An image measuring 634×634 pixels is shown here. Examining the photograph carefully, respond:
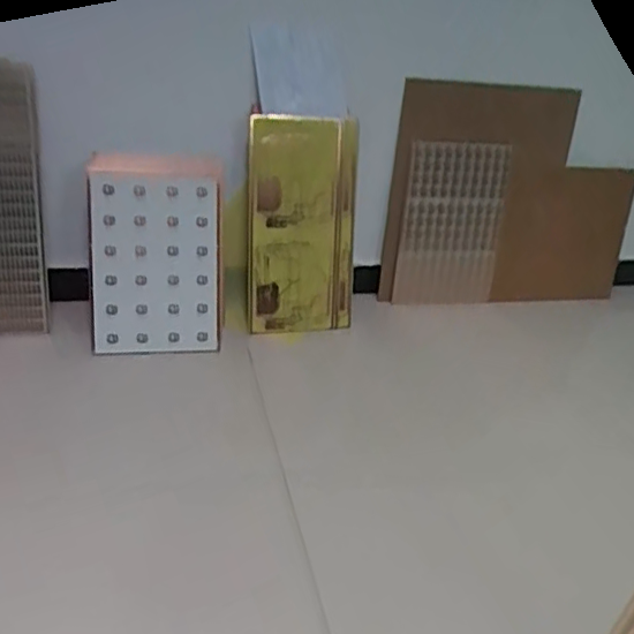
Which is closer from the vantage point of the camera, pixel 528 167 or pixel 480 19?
pixel 480 19

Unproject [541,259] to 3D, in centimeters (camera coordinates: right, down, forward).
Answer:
(68.1, -17.3, 202.1)

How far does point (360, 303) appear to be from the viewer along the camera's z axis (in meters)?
1.82

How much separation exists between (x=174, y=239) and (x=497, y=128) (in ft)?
2.91

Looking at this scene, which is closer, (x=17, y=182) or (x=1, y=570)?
(x=17, y=182)

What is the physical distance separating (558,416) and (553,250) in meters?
0.51

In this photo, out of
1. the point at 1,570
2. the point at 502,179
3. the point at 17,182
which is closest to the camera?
the point at 17,182

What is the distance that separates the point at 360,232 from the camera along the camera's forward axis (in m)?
1.75

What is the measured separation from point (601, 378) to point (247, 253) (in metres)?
1.03

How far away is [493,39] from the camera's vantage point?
1614 millimetres

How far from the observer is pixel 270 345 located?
1.67 metres

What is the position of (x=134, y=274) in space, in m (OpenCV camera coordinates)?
(-0.412, -0.095, 1.499)

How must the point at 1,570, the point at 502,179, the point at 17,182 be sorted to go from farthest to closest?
the point at 502,179 → the point at 1,570 → the point at 17,182

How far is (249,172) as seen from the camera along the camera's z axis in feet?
5.07

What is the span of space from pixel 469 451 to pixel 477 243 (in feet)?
1.85

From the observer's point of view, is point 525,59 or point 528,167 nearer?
point 525,59

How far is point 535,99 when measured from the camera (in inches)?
67.85

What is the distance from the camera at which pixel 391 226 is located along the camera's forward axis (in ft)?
5.90

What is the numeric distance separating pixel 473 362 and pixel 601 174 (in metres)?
0.63

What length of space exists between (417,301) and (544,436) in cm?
50.4

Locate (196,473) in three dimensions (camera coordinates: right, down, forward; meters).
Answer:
(-0.268, 0.348, 1.480)

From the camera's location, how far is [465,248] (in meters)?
1.83

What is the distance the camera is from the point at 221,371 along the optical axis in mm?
1656
